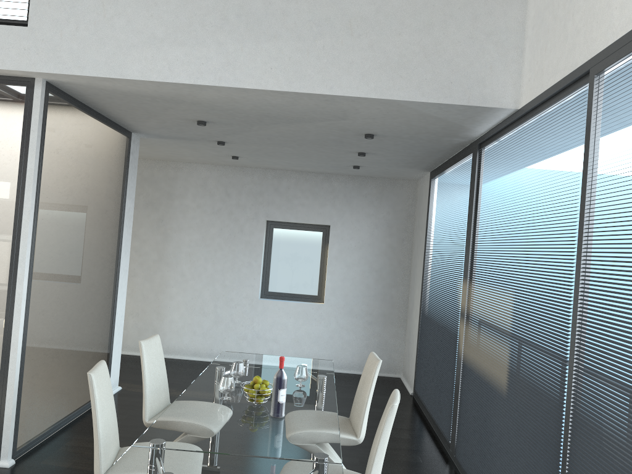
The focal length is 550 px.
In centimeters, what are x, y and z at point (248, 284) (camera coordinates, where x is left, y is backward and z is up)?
(93, -753, -65)

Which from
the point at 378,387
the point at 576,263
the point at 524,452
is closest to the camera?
the point at 576,263

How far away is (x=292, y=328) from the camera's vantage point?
751 cm

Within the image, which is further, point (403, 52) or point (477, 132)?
point (477, 132)

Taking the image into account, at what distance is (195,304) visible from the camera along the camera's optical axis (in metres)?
7.54

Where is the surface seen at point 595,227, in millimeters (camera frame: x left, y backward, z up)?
(-1268, -2479, 43)

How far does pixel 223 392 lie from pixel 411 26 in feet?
8.67

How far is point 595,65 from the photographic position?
2.61m

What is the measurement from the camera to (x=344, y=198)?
24.7 feet

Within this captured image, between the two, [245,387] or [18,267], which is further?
[18,267]

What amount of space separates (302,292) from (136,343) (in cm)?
239

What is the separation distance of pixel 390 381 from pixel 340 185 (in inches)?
107

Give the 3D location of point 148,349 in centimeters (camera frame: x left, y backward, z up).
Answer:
(113, -369, -76)

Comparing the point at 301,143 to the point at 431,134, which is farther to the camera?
the point at 301,143

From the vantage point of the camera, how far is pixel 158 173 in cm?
758

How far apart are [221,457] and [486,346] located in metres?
2.23

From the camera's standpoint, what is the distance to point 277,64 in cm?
366

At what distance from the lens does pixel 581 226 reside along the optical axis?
2.62 m

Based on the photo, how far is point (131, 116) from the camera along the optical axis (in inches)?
192

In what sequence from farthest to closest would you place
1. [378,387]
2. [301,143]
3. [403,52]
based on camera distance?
[378,387], [301,143], [403,52]

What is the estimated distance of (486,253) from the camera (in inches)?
165

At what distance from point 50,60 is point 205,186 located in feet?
12.9

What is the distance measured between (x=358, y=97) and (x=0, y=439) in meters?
3.40
